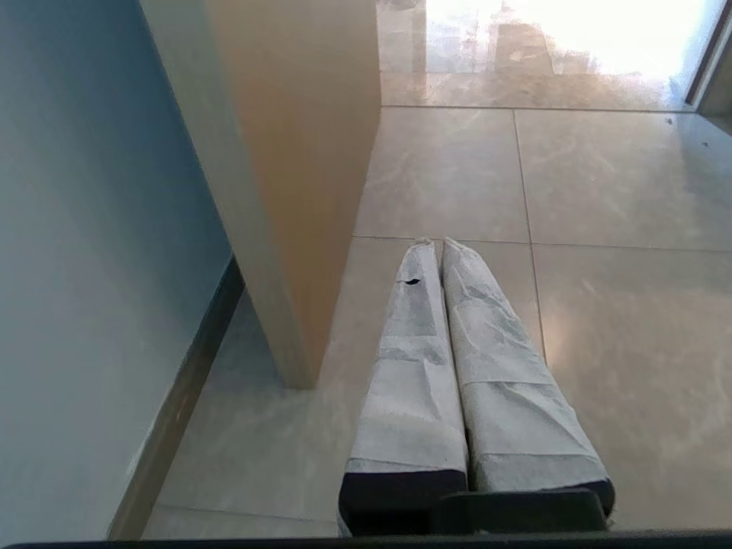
I want to know how far the spot at column 121, row 236 is from the spot at column 232, row 42. [cm]
Answer: 32.7
I want to know how far the spot at column 133, row 277 is from the spot at column 81, row 398. [cm]
Answer: 17.1
I want to know how far the spot at column 624, row 42 is from the spot at column 346, row 151. [cm]
Answer: 142.4
